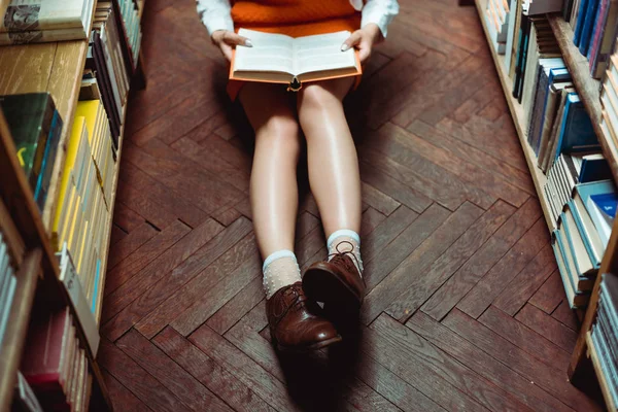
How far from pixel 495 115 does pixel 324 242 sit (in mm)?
744

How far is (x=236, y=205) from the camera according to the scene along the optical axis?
1.96m

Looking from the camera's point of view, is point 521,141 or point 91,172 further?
point 521,141

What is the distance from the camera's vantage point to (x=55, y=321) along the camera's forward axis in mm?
1251

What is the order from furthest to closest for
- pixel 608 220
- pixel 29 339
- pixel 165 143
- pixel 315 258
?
pixel 165 143 > pixel 315 258 > pixel 608 220 > pixel 29 339

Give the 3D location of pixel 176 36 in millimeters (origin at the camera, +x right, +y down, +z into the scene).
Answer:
(-483, -618, 2609)

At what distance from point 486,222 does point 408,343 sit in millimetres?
448

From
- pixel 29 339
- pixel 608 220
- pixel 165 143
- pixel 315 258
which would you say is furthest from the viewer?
pixel 165 143

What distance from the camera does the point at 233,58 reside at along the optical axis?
1876 millimetres

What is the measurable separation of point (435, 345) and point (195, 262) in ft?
2.08

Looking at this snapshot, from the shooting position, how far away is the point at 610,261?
4.33 ft

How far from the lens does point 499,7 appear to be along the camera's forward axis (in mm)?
2279

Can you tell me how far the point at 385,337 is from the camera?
5.33 ft

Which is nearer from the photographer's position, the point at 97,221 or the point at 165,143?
the point at 97,221

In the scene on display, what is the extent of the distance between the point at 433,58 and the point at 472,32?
22 centimetres

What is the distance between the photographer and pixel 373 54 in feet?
8.14

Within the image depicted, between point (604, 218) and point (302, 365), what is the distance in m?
0.71

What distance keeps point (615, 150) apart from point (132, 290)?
114cm

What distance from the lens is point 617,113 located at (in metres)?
1.40

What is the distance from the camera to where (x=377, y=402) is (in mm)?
1508

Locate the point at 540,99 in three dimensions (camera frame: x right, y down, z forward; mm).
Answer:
(605, -279, 1873)

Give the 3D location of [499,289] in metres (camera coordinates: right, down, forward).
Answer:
(0.46, 0.20, 1.71)
